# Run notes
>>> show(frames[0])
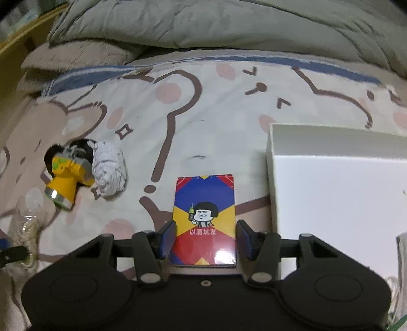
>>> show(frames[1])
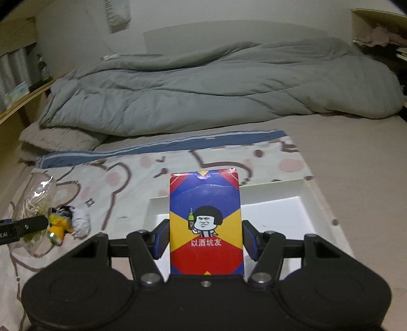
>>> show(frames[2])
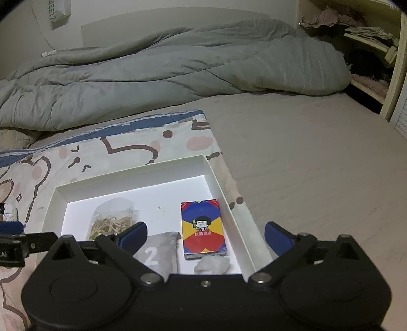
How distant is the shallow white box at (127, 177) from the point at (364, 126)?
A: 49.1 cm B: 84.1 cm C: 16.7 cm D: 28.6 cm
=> B
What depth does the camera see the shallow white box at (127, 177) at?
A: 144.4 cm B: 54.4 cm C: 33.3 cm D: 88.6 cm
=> C
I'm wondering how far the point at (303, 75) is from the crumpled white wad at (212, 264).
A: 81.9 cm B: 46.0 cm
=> A
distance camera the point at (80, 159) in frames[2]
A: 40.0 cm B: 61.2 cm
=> A
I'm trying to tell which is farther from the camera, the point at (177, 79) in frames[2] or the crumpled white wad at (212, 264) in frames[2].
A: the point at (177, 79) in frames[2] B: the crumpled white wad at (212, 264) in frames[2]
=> A
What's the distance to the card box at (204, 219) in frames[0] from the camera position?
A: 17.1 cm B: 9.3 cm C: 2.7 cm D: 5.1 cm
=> A
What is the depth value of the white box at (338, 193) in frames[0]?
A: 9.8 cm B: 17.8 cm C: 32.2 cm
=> B
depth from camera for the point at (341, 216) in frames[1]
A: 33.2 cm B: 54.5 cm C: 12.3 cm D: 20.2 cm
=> A
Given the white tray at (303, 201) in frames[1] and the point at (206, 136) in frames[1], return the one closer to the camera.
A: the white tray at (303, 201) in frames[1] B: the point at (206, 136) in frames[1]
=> A
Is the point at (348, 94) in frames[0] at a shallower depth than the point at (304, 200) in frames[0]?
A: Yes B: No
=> B
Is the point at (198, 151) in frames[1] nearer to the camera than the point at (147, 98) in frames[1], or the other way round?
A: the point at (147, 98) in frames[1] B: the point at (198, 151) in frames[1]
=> B
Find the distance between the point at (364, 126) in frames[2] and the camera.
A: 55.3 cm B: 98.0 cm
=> A
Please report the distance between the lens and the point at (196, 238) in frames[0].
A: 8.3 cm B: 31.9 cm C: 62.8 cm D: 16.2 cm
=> D
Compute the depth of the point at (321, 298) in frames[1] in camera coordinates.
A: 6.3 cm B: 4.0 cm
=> B
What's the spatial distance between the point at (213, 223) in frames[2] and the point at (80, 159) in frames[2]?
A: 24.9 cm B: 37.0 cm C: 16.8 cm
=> B
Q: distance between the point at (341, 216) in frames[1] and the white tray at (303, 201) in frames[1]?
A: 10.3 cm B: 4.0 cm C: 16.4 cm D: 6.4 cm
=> A
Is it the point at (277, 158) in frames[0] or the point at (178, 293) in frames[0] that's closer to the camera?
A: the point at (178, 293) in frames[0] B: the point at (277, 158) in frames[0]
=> A
